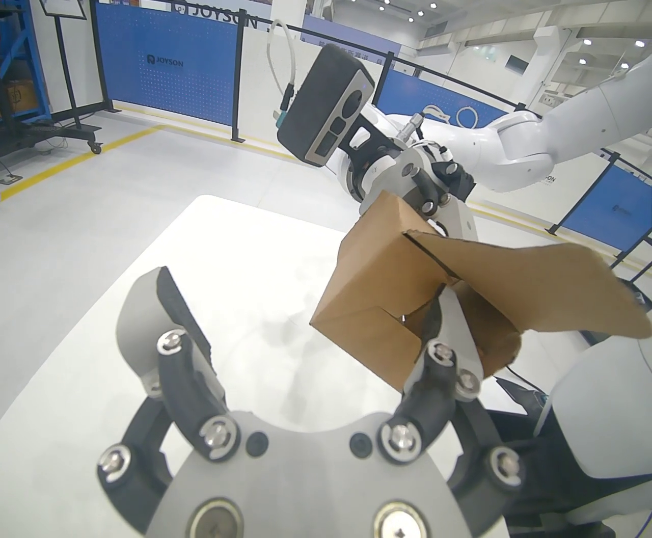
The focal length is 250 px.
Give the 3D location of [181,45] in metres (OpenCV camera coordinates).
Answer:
(-1.306, -2.280, 2.264)

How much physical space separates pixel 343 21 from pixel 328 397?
6.285 metres

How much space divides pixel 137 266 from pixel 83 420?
0.797 feet

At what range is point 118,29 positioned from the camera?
2167 millimetres

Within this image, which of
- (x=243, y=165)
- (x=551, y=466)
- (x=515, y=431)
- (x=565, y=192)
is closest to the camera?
(x=551, y=466)

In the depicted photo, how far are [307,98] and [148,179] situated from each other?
2118mm

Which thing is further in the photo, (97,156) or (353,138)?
(97,156)

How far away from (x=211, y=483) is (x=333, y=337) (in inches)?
4.08

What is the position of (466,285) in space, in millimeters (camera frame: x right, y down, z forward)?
(75, 6, 116)

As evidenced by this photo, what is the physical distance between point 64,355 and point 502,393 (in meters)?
1.032

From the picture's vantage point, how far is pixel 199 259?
1.513 ft

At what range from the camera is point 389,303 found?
127 millimetres

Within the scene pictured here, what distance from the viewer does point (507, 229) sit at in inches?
109.15

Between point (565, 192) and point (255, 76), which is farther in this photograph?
point (565, 192)

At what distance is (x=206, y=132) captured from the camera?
9.241 feet

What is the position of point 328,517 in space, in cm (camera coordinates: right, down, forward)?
(0.3, 4.9, 4.6)

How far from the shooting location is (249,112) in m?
2.659

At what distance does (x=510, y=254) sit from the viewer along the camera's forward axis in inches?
3.16

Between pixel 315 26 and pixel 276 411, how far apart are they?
4222 mm

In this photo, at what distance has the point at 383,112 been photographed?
251.5 centimetres

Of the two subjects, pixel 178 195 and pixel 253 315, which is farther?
pixel 178 195

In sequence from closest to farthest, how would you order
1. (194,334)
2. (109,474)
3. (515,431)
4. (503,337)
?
1. (109,474)
2. (194,334)
3. (503,337)
4. (515,431)

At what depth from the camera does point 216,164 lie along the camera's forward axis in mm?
2239
